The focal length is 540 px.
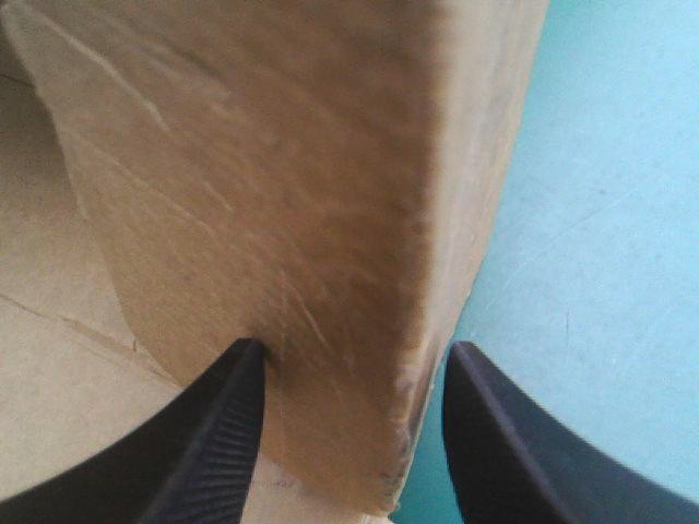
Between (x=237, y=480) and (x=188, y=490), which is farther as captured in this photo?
(x=237, y=480)

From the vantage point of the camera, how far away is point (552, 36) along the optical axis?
0.792 ft

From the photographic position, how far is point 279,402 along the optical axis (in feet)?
0.479

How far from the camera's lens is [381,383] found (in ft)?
0.366

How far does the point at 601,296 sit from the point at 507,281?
33mm

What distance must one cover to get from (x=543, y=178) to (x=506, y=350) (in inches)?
2.83

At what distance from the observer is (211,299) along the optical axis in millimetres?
137

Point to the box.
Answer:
(273, 165)

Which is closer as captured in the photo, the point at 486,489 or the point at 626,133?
the point at 486,489

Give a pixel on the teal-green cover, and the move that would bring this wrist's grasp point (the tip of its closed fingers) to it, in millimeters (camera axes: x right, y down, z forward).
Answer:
[612, 218], offset (100, -39, 86)

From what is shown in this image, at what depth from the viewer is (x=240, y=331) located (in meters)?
0.136

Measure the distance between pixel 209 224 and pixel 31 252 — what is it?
16.6 cm

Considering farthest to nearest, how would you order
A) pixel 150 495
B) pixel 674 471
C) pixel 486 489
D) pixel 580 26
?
pixel 580 26
pixel 674 471
pixel 486 489
pixel 150 495

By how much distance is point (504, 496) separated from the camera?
0.081 meters

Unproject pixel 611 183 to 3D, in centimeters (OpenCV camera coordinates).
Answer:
(10.3, -2.1, 21.3)

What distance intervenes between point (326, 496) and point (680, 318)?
13.7 cm

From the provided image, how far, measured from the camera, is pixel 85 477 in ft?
0.224

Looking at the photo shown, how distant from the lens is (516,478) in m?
0.076

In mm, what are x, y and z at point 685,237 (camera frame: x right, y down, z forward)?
(124, 0, 201)
